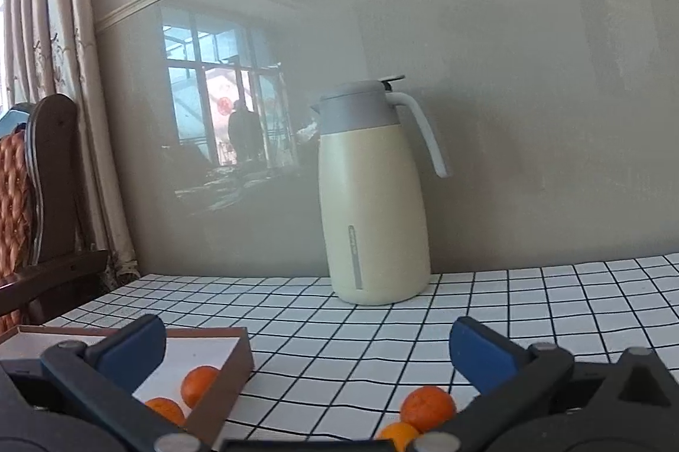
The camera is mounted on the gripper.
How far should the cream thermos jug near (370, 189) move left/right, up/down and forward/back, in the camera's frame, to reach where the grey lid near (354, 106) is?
left by 2 centimeters, up by 10 centimeters, back by 1 centimeter
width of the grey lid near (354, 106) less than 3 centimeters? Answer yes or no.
no
